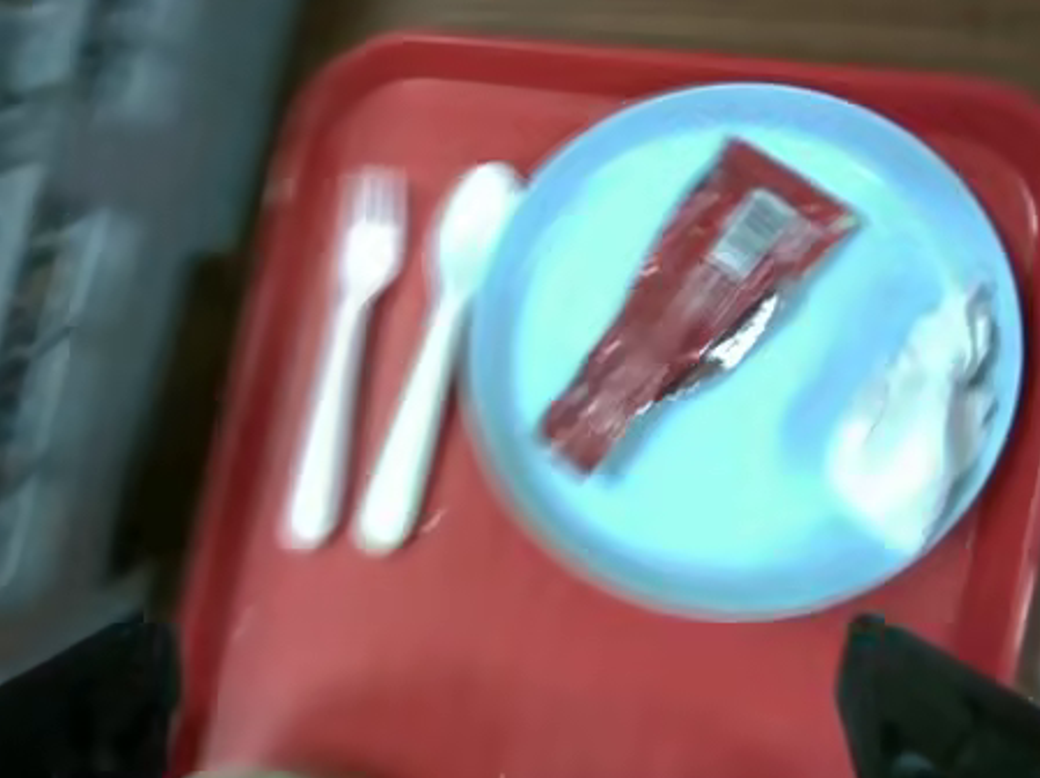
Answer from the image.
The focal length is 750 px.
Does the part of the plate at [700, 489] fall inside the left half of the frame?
no

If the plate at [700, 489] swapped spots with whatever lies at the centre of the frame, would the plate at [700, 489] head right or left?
left

